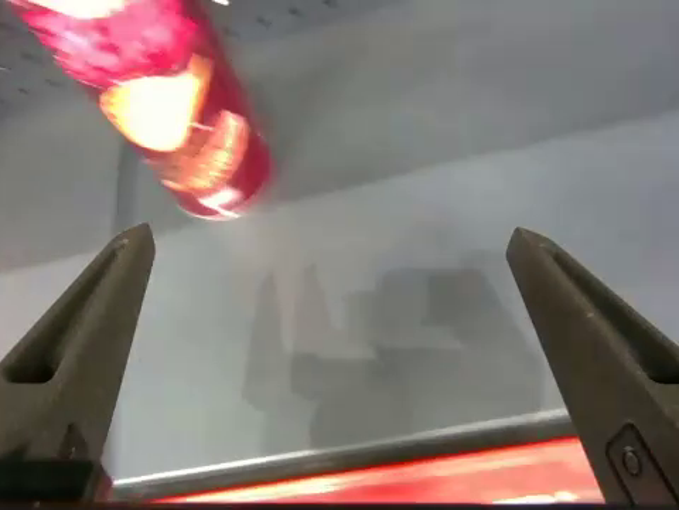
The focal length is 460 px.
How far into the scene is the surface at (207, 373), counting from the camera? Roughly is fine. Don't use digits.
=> twenty-two centimetres
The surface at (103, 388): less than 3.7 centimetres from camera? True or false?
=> false
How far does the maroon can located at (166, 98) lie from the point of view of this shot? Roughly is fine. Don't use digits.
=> twenty centimetres
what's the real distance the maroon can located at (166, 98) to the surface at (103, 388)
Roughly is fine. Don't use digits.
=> fifteen centimetres
